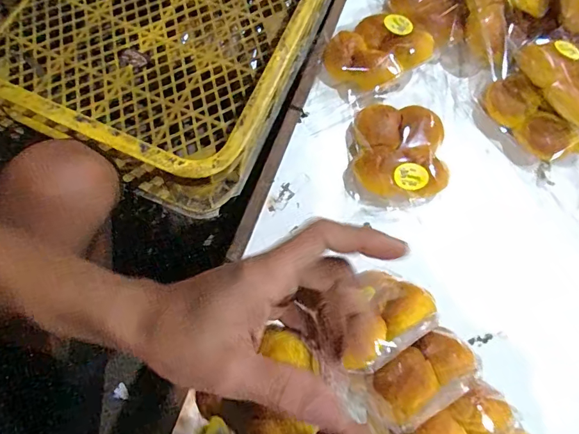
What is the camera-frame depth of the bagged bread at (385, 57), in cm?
55.7
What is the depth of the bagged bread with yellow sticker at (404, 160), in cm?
51.2
